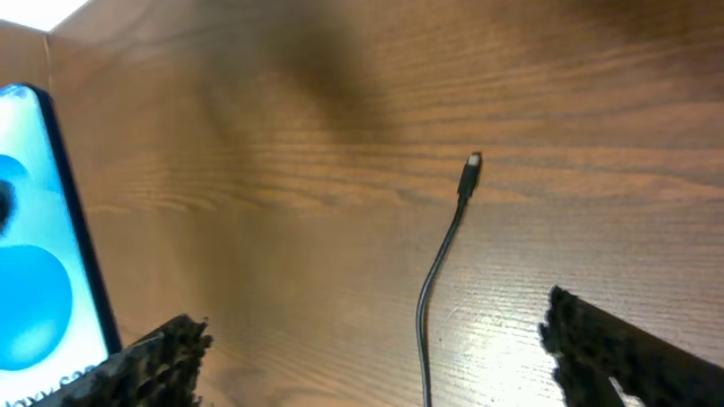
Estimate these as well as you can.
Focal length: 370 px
How far is it from the fingertips to the phone located at (59, 334)? No need to be exact. Answer in a sentence.
Answer:
From the end effector fingertips to the phone located at (59, 334) it is 147 mm.
